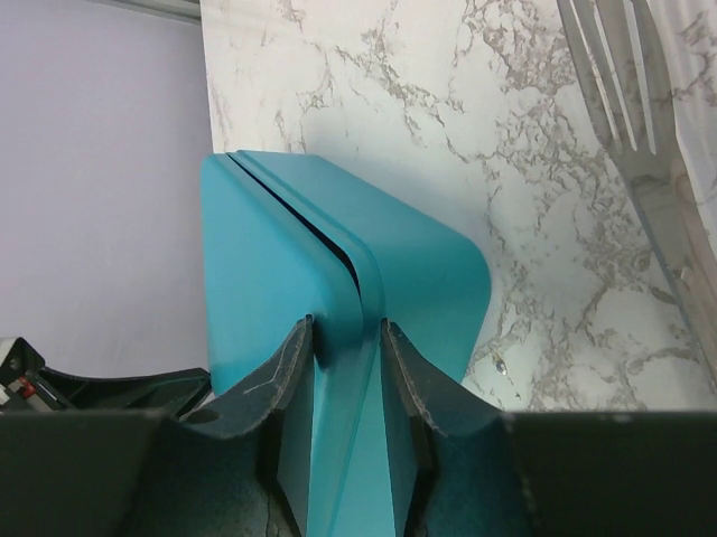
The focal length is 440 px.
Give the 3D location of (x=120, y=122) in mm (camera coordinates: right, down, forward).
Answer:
(-281, -175, 516)

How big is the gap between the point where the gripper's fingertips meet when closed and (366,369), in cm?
1.4

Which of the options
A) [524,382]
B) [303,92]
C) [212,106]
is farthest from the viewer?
[212,106]

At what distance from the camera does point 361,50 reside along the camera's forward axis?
0.240m

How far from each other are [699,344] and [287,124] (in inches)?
11.30

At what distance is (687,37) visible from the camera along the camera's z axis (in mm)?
113

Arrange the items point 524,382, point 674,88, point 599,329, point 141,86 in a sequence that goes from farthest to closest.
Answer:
point 141,86 → point 524,382 → point 599,329 → point 674,88

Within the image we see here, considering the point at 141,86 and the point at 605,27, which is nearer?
the point at 605,27

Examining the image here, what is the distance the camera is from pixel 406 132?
0.212m

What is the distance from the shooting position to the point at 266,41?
35.3 centimetres

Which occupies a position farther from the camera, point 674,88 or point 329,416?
point 329,416

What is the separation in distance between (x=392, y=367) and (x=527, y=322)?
0.079 metres

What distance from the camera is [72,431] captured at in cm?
3.3

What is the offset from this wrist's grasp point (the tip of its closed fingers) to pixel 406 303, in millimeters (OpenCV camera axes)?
(19, -9, 0)

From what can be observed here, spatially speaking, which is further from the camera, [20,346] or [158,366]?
[158,366]

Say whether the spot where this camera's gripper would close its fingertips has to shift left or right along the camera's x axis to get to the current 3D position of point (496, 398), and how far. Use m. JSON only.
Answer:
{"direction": "right", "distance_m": 0.058}

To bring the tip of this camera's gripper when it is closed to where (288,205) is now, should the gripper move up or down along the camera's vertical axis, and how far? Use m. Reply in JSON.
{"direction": "up", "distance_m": 0.048}

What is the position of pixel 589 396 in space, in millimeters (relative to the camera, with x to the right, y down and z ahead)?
(76, 42, 142)

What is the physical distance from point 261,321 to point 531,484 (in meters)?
0.173

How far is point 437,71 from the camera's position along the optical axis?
191 mm

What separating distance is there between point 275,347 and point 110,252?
0.407 metres

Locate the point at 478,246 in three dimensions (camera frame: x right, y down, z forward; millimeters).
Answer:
(50, -9, 178)

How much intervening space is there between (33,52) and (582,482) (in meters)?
0.632

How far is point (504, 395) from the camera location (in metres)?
0.172

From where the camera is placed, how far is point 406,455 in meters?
0.077

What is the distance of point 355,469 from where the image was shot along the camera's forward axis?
0.561 ft

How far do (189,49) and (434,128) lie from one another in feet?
1.640
